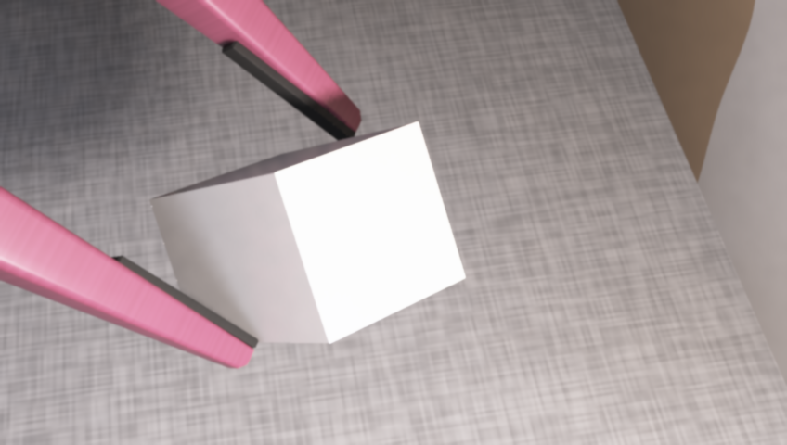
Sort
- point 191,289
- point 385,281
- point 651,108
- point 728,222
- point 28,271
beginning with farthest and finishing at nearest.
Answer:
1. point 651,108
2. point 728,222
3. point 191,289
4. point 385,281
5. point 28,271

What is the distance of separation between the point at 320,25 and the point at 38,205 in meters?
0.18

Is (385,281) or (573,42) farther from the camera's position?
(573,42)

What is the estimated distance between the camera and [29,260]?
22.2 cm

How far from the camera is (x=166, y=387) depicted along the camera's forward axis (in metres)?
0.50

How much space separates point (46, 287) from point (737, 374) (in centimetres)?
36.0

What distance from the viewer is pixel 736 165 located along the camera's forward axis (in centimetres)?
52.5

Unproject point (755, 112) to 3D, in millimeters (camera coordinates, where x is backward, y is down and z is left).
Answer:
(-498, -47, -156)

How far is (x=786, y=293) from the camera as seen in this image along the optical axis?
49.1 cm

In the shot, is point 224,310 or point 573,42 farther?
point 573,42

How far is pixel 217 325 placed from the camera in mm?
251

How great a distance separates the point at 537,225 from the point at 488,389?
0.311 feet

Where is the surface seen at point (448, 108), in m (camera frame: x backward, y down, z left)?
(-0.604, -0.059, -0.029)

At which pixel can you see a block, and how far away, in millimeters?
[314,237], 237 millimeters

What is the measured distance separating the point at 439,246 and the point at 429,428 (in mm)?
245

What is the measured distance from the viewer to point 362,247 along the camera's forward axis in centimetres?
24.4

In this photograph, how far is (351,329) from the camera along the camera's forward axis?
0.24m

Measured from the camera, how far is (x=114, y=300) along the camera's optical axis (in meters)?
0.23
